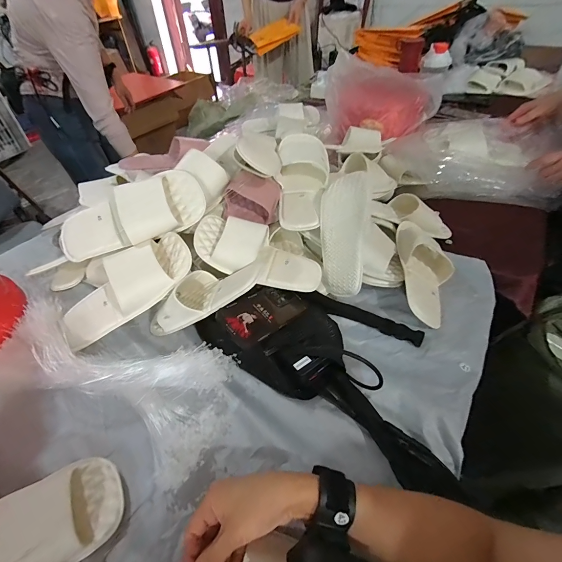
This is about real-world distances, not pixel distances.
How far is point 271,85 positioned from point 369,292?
1.16 m

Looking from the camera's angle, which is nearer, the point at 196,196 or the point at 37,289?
the point at 196,196

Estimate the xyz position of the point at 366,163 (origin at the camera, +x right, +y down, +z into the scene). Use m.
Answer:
(0.188, -0.260, 0.698)

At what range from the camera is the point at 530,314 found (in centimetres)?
63.6

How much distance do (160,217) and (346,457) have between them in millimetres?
451

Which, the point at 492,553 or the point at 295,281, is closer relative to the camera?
the point at 492,553

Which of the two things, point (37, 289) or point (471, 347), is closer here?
point (471, 347)

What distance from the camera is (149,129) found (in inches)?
85.00

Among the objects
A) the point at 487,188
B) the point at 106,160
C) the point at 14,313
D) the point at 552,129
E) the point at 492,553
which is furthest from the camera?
the point at 106,160

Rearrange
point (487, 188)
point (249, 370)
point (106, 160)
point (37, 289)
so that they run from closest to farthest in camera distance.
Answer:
point (249, 370)
point (37, 289)
point (487, 188)
point (106, 160)

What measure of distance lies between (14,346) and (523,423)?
3.241 ft

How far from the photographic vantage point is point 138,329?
0.54m

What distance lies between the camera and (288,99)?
4.199 feet

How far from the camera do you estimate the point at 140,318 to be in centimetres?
56.0

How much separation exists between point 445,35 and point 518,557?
1764mm

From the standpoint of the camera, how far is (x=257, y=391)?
0.46 meters

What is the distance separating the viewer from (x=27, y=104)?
1029 mm

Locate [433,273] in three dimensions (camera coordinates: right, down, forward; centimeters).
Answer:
(28.2, -1.4, 60.1)

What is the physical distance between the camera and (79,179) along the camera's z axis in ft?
3.96

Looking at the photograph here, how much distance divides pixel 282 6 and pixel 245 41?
384mm

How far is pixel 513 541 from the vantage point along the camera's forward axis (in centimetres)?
30.5

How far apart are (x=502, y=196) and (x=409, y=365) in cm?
53.5

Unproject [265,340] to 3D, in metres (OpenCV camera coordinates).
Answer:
(-0.025, 0.086, 0.454)
